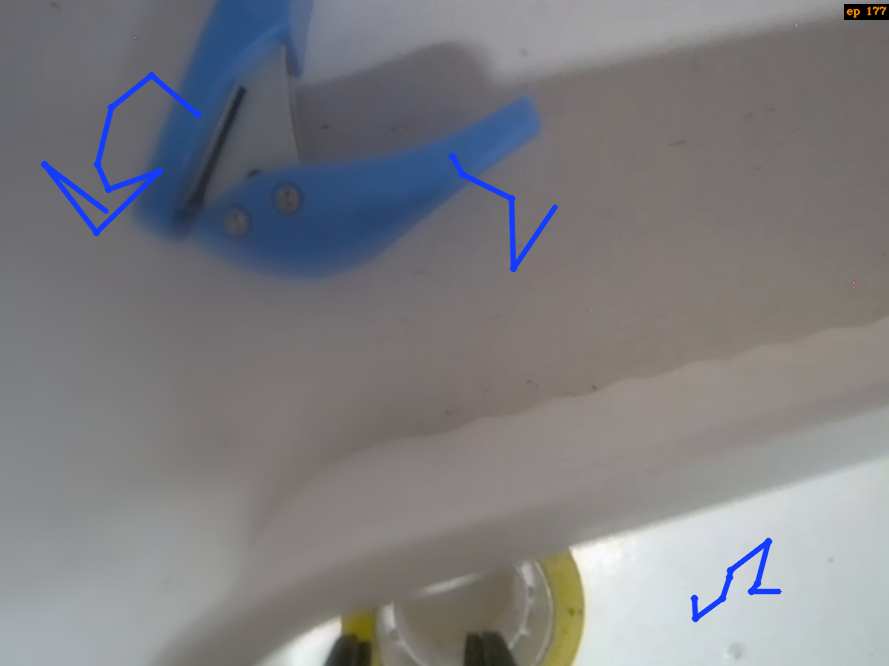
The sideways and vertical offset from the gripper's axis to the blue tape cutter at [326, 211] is 1.6 cm to the left and 6.7 cm up.
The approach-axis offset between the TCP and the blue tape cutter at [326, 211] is 2.6 cm.
